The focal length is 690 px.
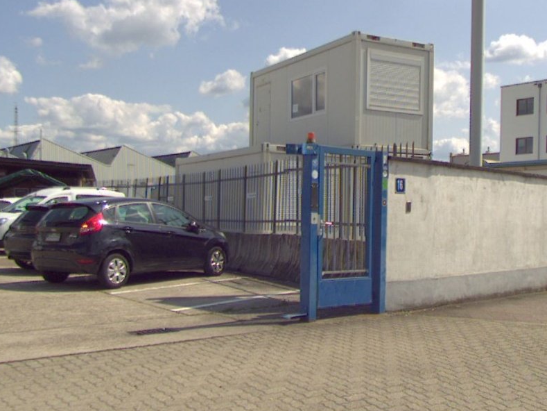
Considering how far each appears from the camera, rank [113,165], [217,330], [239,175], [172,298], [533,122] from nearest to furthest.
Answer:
[217,330], [172,298], [239,175], [533,122], [113,165]

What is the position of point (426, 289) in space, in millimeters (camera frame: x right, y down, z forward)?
(2121, 1112, 9396)

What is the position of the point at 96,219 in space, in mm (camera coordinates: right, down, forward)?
(-2815, 230, 11178)

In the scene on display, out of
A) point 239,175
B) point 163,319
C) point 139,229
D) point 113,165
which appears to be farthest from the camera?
point 113,165

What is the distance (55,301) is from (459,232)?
5.84m

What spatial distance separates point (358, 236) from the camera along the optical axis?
28.5 feet

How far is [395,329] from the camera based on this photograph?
779 cm

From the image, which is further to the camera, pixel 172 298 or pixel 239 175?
pixel 239 175

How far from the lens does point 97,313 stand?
347 inches

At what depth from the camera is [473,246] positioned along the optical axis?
33.9 ft

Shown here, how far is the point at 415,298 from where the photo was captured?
9.25m

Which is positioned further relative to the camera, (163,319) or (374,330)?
(163,319)

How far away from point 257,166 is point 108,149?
68049mm

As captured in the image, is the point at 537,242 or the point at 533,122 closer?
the point at 537,242

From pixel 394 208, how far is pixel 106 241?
15.7 feet

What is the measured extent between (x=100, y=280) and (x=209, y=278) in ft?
7.46

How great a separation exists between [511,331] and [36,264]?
7.68 metres

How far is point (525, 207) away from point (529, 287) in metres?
1.34

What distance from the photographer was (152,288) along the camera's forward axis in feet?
37.5

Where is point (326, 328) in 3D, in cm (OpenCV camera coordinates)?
(61, 135, 777)

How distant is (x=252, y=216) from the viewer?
15.8 metres

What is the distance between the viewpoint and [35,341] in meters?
6.91

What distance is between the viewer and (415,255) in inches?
365
